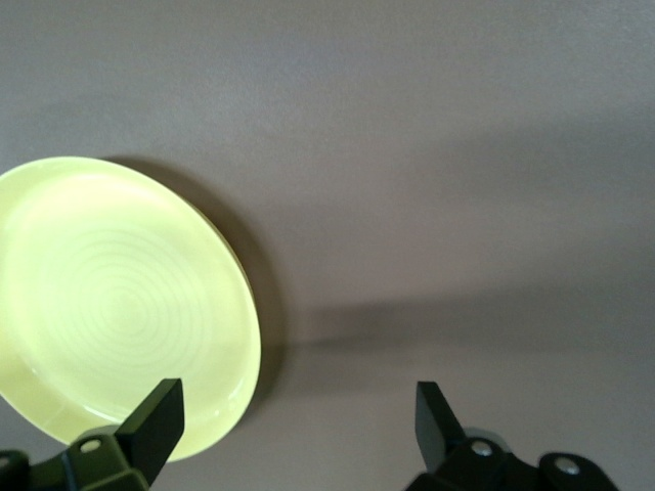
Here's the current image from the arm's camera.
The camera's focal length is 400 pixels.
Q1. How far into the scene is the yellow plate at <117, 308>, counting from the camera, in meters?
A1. Depth: 0.227 meters.

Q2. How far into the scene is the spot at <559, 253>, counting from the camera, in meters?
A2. Depth: 0.184 meters.

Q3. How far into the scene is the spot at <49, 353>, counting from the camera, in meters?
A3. Depth: 0.245 meters.

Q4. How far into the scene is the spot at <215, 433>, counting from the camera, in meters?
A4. Depth: 0.231 meters.

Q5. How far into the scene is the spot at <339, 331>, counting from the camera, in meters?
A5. Depth: 0.213 meters.

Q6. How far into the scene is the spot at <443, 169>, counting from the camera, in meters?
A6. Depth: 0.182 meters.

